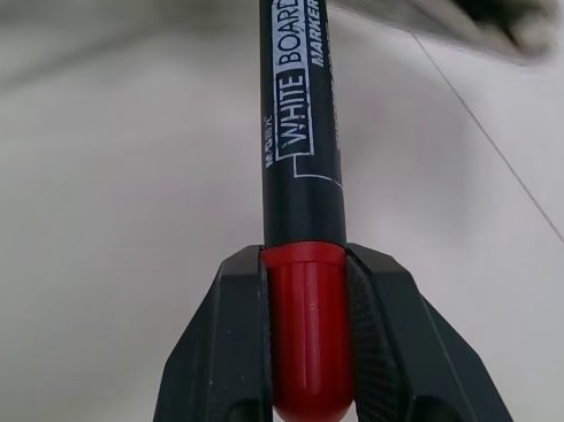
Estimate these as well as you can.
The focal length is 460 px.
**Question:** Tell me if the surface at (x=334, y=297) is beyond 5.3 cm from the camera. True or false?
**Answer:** True

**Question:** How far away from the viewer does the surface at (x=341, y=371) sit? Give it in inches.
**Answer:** The depth is 3.0 in.

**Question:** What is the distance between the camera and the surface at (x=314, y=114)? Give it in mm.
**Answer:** The depth is 96 mm.

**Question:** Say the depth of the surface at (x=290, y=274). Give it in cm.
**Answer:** It's roughly 8.2 cm from the lens.

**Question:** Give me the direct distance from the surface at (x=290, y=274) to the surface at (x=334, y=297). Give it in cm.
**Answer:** Around 0.9 cm, point to point.

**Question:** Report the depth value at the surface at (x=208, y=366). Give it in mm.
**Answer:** Roughly 61 mm from the viewpoint.

